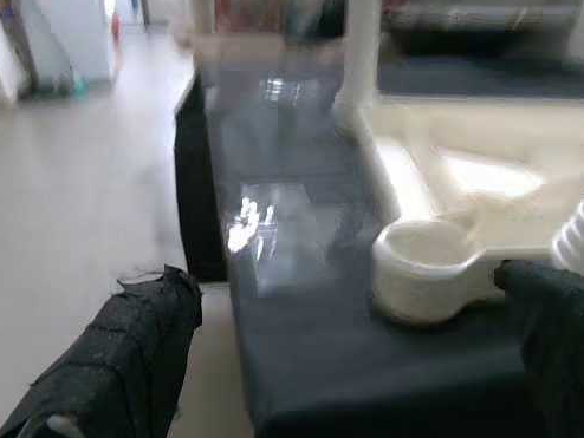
What's the distance to the spot at (415, 211) from the camera position in inches? Answer in JSON.
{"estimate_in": 13.1}
For the log: distance between the spot at (422, 296) and the socket at (424, 267) in inches? Answer in JSON.
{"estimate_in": 0.6}
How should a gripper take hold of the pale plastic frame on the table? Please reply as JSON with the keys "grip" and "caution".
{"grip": "hold it firmly by a rim or edge", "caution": "lift it gently so it does not slide on the shiny surface or knock the upright post"}
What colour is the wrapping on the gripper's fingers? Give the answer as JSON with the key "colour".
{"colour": "black"}
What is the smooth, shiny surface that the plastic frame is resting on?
A tabletop
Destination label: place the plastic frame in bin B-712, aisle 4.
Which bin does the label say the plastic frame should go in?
The plastic frame should go in bin B-712.
